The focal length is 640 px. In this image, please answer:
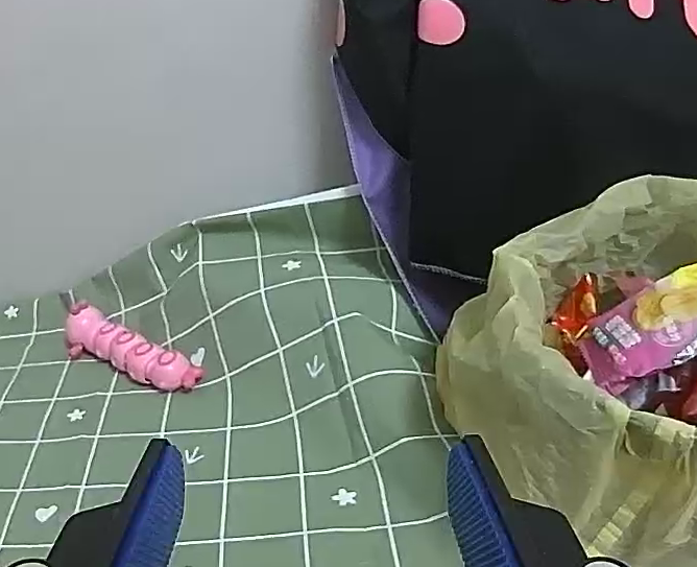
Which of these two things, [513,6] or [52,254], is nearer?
[513,6]

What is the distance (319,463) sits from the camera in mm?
393

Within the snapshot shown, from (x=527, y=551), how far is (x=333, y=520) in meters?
0.286

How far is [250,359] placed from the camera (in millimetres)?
458

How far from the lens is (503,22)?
406 millimetres

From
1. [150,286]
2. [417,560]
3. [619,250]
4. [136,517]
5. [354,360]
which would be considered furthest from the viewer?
[150,286]

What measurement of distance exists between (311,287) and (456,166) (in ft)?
0.440

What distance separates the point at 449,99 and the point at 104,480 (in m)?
0.338

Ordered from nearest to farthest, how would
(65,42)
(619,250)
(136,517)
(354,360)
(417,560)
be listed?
(136,517)
(417,560)
(619,250)
(354,360)
(65,42)

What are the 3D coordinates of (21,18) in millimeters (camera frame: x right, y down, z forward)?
(-264, -219, 447)

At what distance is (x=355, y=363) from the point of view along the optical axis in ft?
1.352

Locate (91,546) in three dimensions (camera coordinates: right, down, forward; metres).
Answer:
(-0.037, 0.038, 0.083)

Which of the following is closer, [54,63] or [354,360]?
[354,360]

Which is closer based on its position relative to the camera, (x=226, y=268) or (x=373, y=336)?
(x=373, y=336)

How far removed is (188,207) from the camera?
1.790 feet

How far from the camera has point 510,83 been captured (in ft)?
1.335

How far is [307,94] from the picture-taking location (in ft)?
1.693

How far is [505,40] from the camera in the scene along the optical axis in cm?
40.6

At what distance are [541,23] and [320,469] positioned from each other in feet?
1.079

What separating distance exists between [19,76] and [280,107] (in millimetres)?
224

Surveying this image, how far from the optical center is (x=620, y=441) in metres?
0.238

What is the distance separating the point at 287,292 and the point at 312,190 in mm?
126

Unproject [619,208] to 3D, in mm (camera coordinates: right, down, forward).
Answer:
(167, -46, 371)
